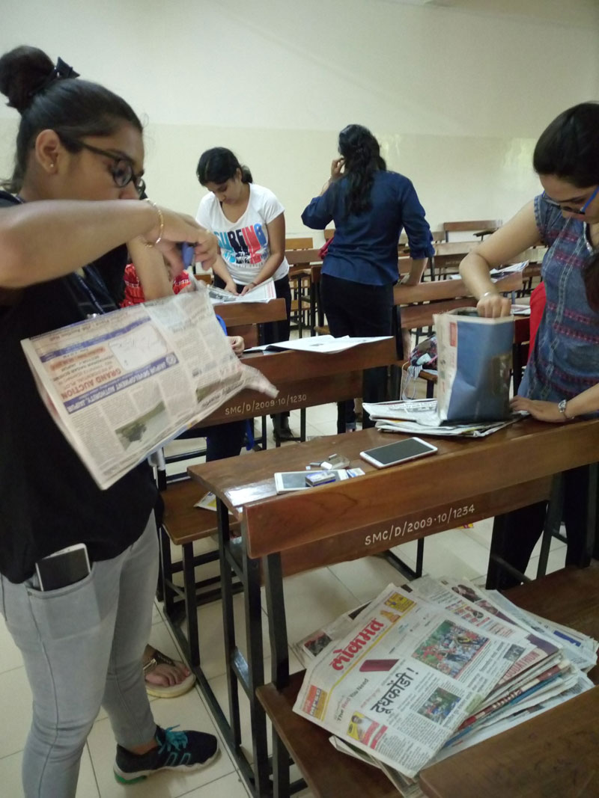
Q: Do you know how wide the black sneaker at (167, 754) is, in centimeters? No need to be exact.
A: 10 cm
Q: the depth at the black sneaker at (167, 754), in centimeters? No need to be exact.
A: 151 cm
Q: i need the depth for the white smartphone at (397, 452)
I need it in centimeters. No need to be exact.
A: 134 cm
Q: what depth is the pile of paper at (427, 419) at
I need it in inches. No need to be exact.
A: 58 in
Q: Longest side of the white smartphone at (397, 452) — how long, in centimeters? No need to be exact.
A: 15 cm
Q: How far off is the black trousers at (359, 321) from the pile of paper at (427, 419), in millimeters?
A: 1539 mm
